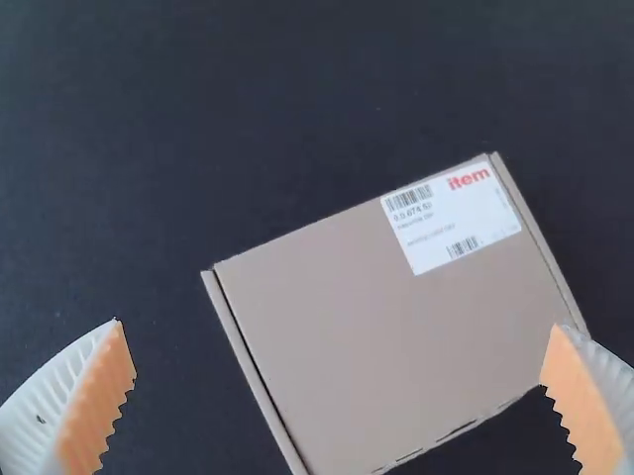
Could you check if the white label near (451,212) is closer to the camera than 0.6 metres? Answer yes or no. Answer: Yes
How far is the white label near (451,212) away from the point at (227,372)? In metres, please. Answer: ~0.173 metres
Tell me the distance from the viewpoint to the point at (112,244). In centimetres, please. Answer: ~35.7 centimetres
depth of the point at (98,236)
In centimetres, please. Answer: ~35.9 centimetres
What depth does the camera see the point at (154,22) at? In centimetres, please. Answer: ~42.4 centimetres
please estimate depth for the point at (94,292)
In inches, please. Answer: ~13.6 inches
